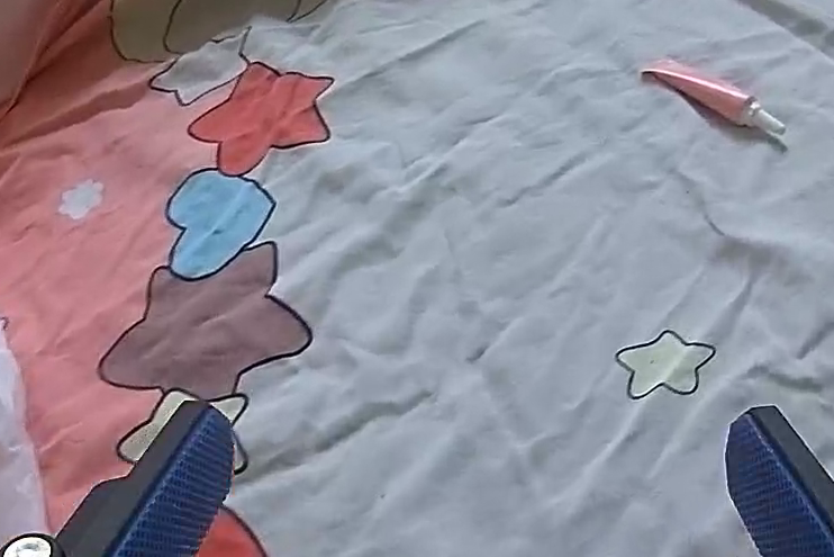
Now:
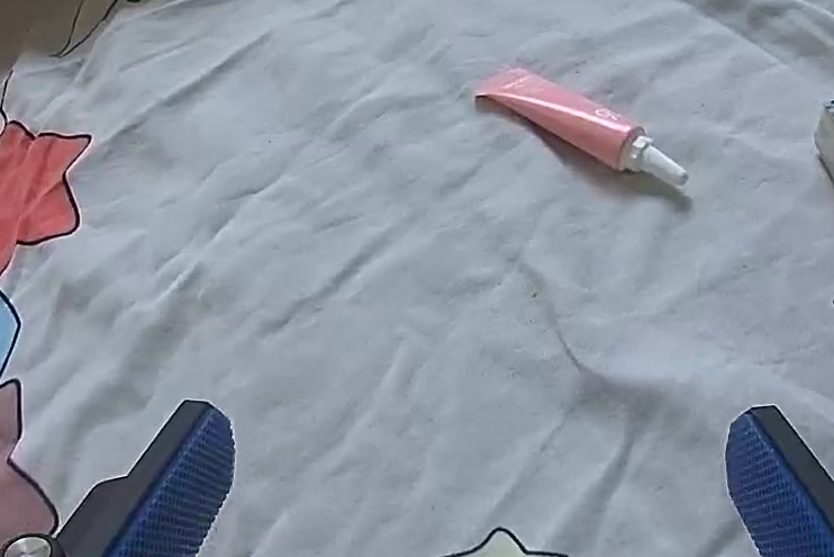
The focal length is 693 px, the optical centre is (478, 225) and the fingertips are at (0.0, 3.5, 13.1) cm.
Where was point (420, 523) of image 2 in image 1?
[614, 326]
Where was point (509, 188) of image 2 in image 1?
[668, 129]
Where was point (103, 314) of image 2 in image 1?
[360, 194]
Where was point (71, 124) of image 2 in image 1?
[314, 68]
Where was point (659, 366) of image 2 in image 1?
[770, 235]
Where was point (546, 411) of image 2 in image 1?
[697, 260]
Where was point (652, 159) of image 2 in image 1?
[762, 117]
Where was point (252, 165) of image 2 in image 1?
[481, 104]
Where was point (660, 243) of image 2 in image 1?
[768, 169]
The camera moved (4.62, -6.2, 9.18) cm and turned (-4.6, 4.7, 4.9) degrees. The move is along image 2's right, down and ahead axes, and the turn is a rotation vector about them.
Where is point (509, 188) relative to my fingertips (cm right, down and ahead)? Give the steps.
In image 1: (668, 129)
Lens distortion: small
Without the rotation = (668, 129) rotated by (4.6, -4.7, -4.9) degrees = (599, 60)
Shift in y = 60 - 188 = -128 px
Pixels from centre = 60 - 225 = -165 px
Depth = (focal length * move down - pixels from centre * move ahead) / shift = (693 * (-6.2) - (-165) * 9.18) / (-128) = (-4296.6 - (-1514.7)) / (-128) = -2781.9 / (-128) = 21.7 cm
Right of the camera = (x - centre x) * depth / focal length = (509 - 478) * 21.7 / 693 = 1.0 cm
Down from the camera = (y - centre y) * depth / focal length = (188 - 225) * 21.7 / 693 = -1.2 cm
Offset = (right, down, depth) - fingertips = (1.0, -1.2, 21.7) - (0.0, 3.5, 13.1) = (1.0, -4.7, 8.6) cm
Between the fingers? no
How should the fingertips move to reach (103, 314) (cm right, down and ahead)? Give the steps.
In image 1: (360, 194)
Lens distortion: too large to triangulate
Estimated depth ≈ 20.6 cm
Right of the camera ≈ -12.5 cm
Down from the camera ≈ 3.0 cm
Offset = (right, down, depth) - fingertips = (-12.5, 3.0, 20.6) - (0.0, 3.5, 13.1) = (-12.5, -0.5, 7.5) cm
Between the fingers? no
